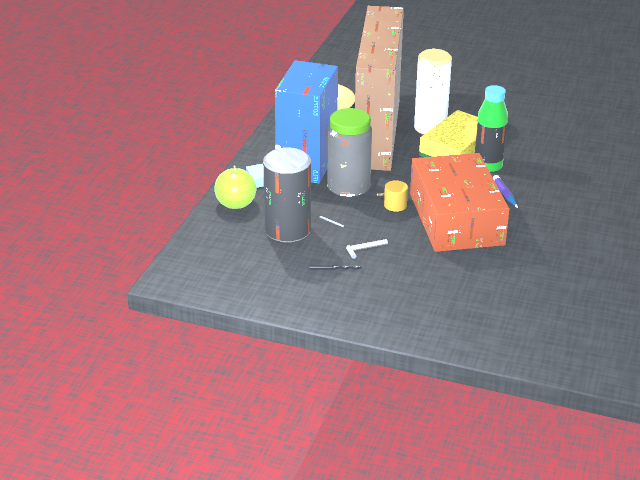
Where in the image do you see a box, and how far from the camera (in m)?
(380,79), 1.833 m

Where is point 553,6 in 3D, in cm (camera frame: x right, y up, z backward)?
(45.8, 45.8, -243.2)

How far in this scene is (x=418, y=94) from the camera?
1979 mm

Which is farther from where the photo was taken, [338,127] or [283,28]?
[283,28]

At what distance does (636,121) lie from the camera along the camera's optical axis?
2.054m

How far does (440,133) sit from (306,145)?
23.1 cm

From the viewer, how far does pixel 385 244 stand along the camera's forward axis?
1756 mm

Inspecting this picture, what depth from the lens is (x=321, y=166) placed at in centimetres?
188.2

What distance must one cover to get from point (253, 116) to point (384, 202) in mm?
1678

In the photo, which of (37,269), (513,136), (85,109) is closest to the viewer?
(513,136)

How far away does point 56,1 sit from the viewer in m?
4.097

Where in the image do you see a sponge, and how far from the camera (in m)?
(450, 136), 1.942 m

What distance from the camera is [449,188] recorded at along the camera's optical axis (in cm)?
176.1

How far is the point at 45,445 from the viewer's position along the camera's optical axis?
7.835 ft

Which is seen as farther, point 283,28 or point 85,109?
point 283,28

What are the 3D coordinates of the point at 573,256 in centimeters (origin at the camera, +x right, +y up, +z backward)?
(35.5, -2.3, -173.5)

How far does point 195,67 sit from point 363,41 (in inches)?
73.77

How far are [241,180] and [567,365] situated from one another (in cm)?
54.9

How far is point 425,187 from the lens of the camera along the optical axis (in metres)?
1.764
